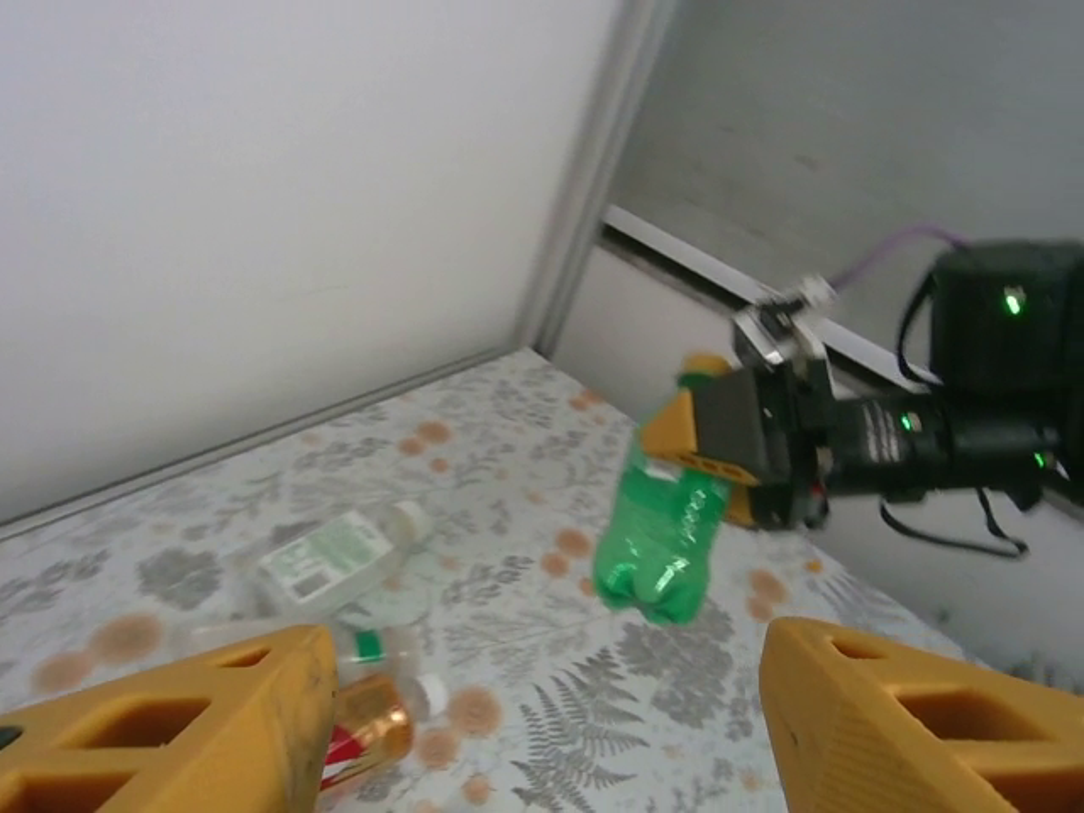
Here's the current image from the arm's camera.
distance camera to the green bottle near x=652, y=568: 35 cm.
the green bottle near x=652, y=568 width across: 5 cm.
